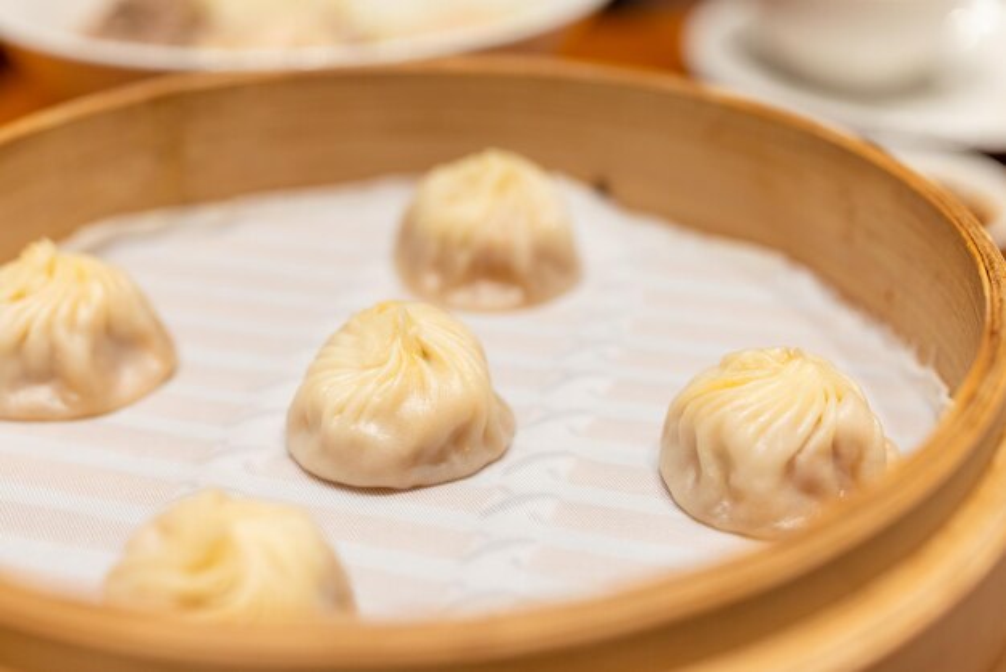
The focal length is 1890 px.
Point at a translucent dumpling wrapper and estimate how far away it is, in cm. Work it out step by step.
Position in the image: (230, 565)
Opposite edges: (121, 561), (343, 571)
Apparent size = sqrt((343 - 121)^2 + (571 - 561)^2) = 222 px
Physical size: about 4.2 cm
Distance from the camera = focal length * physical size / apparent size = 1890 * 4.2 / 222 = 35.8 cm
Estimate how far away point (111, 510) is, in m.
0.416
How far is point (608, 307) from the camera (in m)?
0.508
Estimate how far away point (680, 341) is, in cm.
48.7
